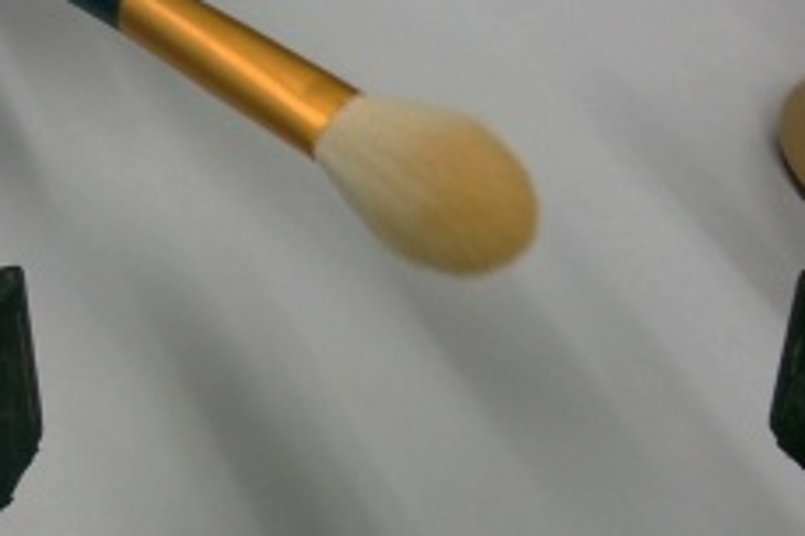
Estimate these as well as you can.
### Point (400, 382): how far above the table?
0.0 cm.

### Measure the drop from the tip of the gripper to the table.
7.0 cm.

